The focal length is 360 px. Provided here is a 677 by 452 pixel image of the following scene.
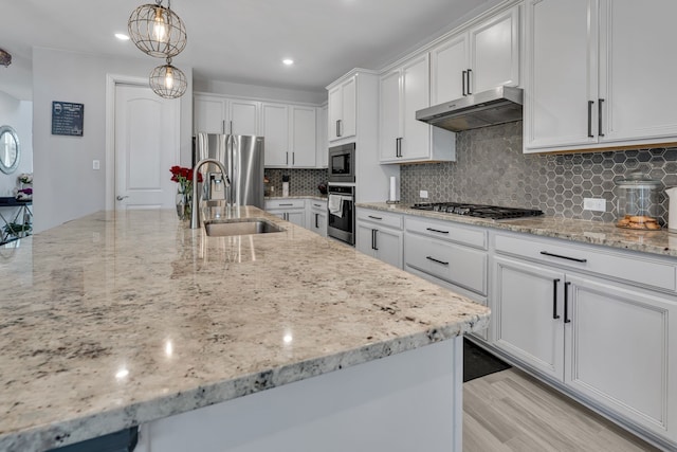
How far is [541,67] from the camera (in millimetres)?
2189

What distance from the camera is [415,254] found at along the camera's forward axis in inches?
117

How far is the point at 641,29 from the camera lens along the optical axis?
171cm

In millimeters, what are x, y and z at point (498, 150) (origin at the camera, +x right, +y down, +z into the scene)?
(1275, -597, 2854)

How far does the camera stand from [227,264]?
105 centimetres

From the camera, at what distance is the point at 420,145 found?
3328mm

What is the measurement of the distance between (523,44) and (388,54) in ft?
6.50

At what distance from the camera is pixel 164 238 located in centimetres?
149

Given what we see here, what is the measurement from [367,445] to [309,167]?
5031mm

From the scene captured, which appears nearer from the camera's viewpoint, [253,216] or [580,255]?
[580,255]

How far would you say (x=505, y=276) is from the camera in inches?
84.0

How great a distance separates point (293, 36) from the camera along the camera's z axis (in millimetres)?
3477

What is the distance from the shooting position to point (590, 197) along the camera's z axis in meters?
2.23

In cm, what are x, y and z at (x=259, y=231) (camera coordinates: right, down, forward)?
(-50, 3, 229)

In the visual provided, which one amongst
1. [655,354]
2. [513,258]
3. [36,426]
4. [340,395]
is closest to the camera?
[36,426]

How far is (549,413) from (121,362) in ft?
6.56

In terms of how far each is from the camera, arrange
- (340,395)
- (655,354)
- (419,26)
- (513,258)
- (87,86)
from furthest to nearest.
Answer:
(87,86), (419,26), (513,258), (655,354), (340,395)

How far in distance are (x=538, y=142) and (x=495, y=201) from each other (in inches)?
29.8

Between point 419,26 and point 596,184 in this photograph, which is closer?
point 596,184

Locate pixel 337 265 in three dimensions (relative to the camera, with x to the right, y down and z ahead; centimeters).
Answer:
(0, 11, 104)

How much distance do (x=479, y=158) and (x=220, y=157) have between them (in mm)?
3059

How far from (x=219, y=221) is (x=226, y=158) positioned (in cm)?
261

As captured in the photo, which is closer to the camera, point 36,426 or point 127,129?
point 36,426
